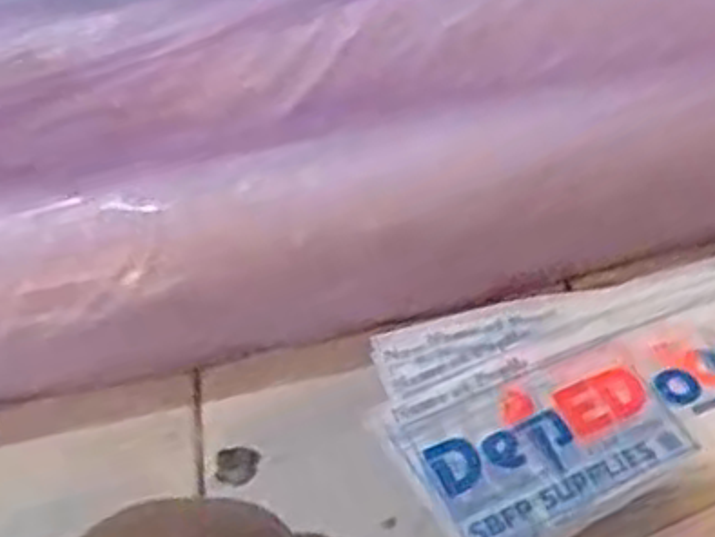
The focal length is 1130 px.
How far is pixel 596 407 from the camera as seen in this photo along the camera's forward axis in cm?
59.9

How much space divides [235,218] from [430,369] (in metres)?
0.490

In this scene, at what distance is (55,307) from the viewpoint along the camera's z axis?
105.9cm

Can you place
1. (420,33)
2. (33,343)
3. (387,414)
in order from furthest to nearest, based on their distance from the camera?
(420,33) > (33,343) > (387,414)

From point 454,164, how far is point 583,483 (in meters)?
0.592

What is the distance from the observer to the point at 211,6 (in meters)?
1.283

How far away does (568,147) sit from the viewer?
1112mm

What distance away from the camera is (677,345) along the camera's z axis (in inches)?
24.80

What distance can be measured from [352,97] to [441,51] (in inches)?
4.95

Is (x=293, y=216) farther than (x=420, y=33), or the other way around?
(x=420, y=33)

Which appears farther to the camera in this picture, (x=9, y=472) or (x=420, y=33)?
(x=420, y=33)

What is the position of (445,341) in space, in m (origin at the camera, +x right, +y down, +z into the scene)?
(0.050, 0.041, 0.641)

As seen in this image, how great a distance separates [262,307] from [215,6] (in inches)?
15.09

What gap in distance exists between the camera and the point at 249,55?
1.250 meters

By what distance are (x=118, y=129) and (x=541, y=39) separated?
0.490m

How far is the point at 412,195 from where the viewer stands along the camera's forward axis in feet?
3.596

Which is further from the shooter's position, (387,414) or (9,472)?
(9,472)

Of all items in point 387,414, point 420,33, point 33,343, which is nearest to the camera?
point 387,414

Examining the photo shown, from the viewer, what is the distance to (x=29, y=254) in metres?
1.069

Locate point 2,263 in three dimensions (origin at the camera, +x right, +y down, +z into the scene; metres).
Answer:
(-0.310, -0.006, 1.066)

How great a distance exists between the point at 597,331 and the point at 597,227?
1.840ft

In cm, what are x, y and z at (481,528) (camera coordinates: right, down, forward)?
(6.1, 12.6, 55.8)

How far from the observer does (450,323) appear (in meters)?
0.655
